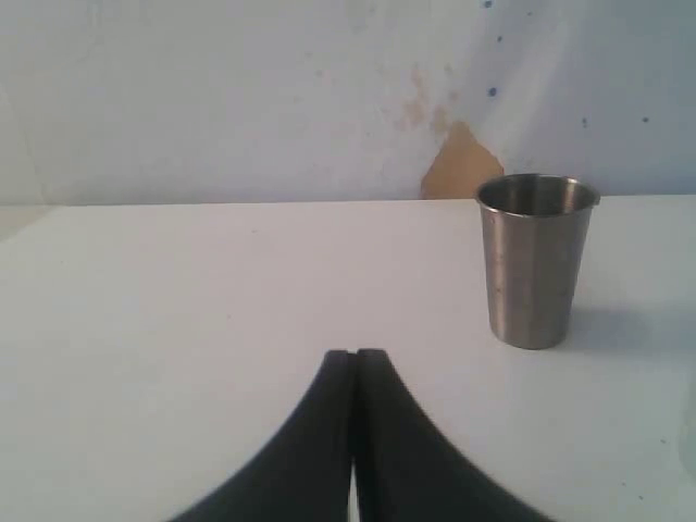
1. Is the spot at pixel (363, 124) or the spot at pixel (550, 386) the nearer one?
Looks like the spot at pixel (550, 386).
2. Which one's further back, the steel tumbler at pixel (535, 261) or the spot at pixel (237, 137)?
The spot at pixel (237, 137) is further.
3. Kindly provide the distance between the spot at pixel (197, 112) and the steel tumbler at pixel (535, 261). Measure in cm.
Around 53.0 cm, point to point.
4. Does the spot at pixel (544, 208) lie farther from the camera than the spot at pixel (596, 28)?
Nope.
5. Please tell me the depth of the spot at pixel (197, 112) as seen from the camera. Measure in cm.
It's 74.5 cm away.
